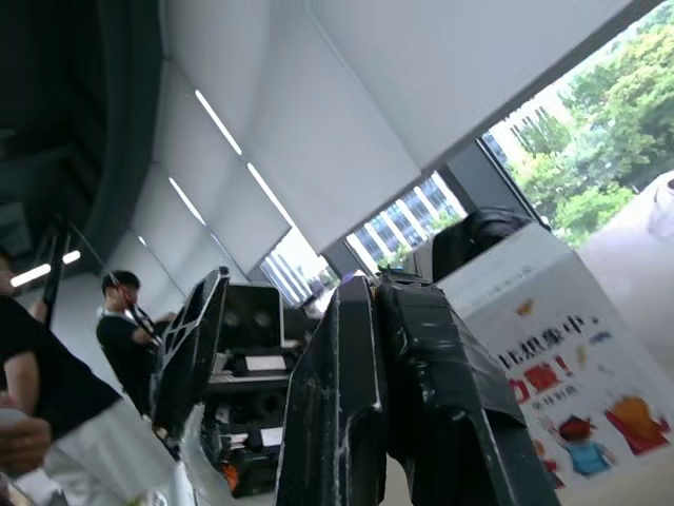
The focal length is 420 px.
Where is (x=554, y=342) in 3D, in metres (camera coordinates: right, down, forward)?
(0.152, 0.060, 0.282)

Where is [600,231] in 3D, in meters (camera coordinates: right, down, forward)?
(0.417, -0.037, 0.638)

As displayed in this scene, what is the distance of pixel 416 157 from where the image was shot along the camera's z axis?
159.4cm

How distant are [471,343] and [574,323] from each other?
25.2cm

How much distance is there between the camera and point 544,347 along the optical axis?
0.933 ft

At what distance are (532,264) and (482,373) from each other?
0.889ft

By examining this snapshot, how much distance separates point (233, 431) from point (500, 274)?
9.54 inches

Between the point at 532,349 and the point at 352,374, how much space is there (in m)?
0.269

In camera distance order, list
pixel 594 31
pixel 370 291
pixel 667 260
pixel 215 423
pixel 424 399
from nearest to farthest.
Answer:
pixel 424 399
pixel 370 291
pixel 215 423
pixel 667 260
pixel 594 31

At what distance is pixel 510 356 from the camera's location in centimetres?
29.4

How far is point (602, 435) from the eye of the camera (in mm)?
279

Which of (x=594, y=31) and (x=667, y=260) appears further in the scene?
(x=594, y=31)

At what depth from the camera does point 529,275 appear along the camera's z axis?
11.30 inches

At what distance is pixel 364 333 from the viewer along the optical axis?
0.070m

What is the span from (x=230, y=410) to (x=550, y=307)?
0.220 m

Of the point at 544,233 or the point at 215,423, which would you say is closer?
the point at 215,423

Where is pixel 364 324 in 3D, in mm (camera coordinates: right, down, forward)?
(6, 12, 72)

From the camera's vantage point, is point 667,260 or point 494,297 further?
point 667,260

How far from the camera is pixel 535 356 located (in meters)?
0.287

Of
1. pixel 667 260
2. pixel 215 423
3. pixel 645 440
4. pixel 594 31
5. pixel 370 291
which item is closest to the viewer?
pixel 370 291

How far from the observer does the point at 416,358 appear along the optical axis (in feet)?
0.210

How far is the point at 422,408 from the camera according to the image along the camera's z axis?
5.9 centimetres

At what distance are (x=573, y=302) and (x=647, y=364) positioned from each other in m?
0.059
